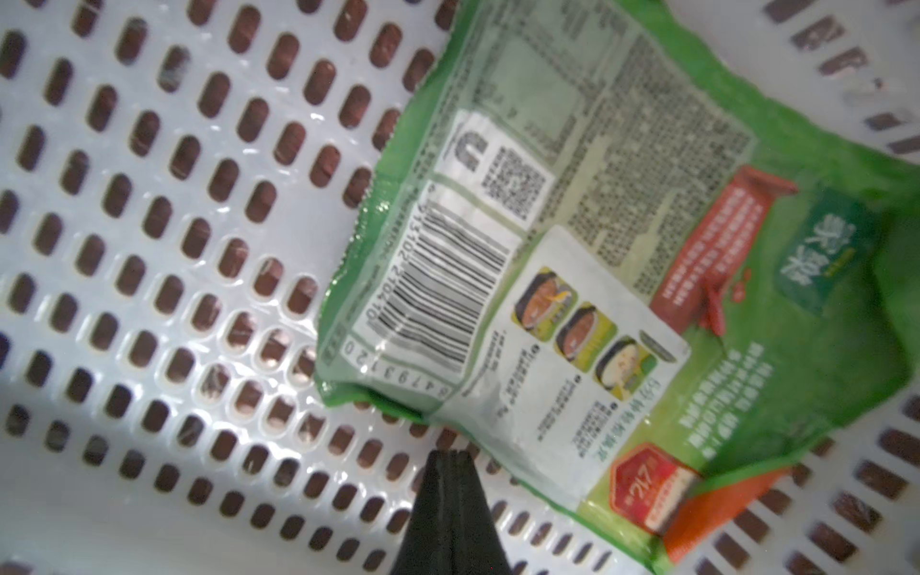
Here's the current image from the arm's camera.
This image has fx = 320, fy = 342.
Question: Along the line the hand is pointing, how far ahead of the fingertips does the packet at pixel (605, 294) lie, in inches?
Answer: 0.5 inches.

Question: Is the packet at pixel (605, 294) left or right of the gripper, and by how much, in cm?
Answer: Right by 4.0 centimetres.

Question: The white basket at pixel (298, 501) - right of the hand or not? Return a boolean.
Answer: False

